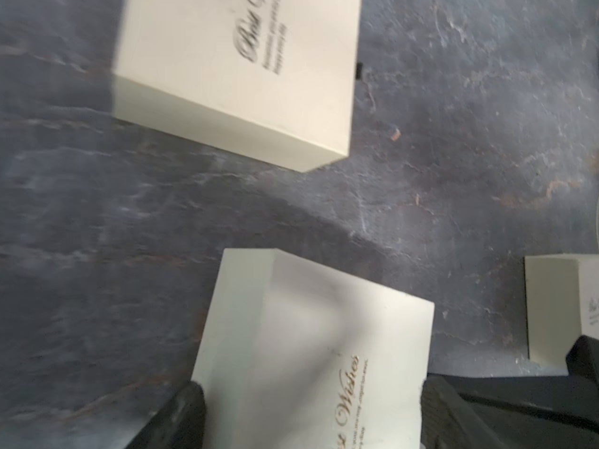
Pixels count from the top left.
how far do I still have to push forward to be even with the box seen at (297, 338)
0.9 centimetres
